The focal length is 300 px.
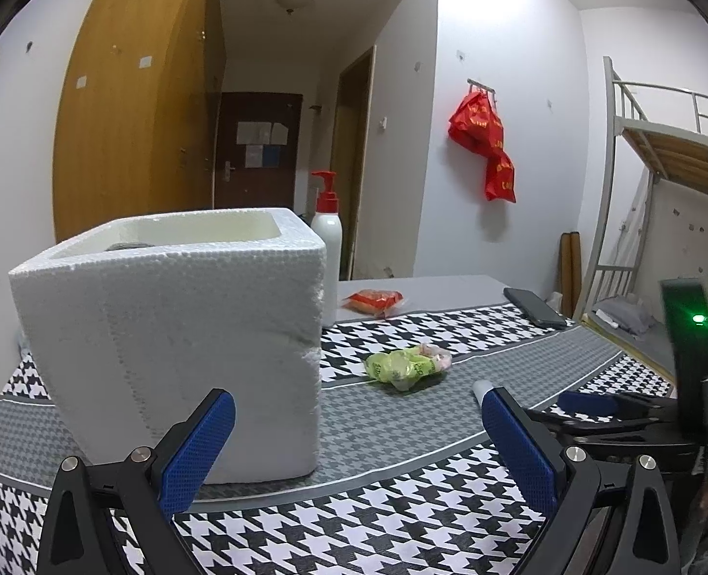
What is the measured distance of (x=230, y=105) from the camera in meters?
3.00

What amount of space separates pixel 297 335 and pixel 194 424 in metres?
0.07

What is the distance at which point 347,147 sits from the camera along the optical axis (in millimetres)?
2606

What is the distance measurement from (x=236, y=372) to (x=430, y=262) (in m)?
1.49

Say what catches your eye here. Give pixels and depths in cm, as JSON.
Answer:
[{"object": "white foam box", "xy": [175, 348], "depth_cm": 11.8}]

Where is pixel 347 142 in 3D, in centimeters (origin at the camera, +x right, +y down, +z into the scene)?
(-6.2, -136.7, 258.5)

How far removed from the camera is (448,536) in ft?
0.45

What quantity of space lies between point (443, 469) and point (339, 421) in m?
0.10

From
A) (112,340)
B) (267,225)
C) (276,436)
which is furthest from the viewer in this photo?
(267,225)

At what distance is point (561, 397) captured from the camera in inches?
8.10

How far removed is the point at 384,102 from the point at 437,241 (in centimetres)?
101.4

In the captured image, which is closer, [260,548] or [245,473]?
[260,548]

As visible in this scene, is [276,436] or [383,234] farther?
[383,234]

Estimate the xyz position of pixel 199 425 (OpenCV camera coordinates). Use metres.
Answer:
(-0.050, 0.044, 0.080)

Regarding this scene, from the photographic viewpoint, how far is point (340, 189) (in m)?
2.77

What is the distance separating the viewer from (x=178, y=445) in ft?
0.23

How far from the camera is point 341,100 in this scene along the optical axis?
244.4 centimetres

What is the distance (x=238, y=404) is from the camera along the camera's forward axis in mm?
139
